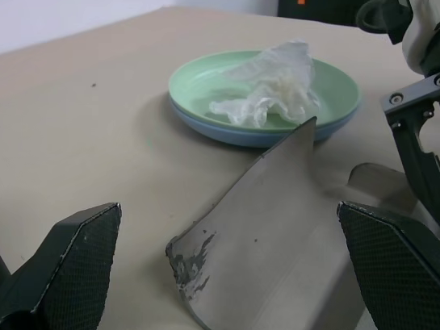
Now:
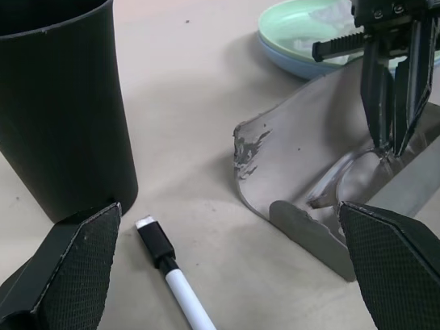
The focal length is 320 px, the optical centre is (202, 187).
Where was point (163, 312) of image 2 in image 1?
out of view
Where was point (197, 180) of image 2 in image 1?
[131, 300]
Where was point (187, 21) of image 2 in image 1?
[91, 87]
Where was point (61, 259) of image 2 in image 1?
on the gripper
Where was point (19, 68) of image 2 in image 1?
out of view
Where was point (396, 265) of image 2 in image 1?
on the gripper
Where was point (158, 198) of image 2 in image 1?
out of view
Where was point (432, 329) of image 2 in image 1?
on the gripper
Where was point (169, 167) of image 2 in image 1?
hidden
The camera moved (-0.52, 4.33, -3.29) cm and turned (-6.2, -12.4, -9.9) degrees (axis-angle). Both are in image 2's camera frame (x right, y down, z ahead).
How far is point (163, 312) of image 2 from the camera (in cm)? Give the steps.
Same point in image 1: out of view, so can't triangulate
Depth by eye: about 15.2 cm
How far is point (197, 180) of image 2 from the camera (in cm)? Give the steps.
Same point in image 1: (131, 300)
Lens distortion: small
Without the rotation = (131, 300) rotated by (6.2, 12.4, 9.9) degrees = (188, 253)
Disparity in y = 253 - 180 = 73 px
Pixels from centre = 253 - 187 = 66 px
Depth = (focal length * move down - pixels from centre * move ahead) / disparity = (320 * 4.33 - 66 * (-3.29)) / 73 = (1385.6 - (-217.14)) / 73 = 1602.74 / 73 = 22.0 cm
